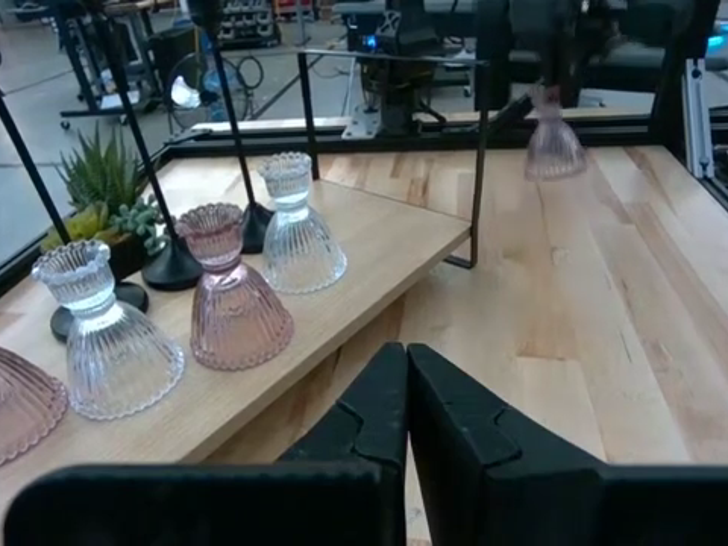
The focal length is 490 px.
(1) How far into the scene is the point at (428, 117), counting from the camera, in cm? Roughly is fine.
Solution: 75 centimetres
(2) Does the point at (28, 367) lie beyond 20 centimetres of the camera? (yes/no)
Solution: yes
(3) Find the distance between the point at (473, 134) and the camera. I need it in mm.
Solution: 713 millimetres
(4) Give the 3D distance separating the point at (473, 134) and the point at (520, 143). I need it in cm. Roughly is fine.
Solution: 7 centimetres
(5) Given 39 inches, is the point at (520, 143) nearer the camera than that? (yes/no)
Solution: yes
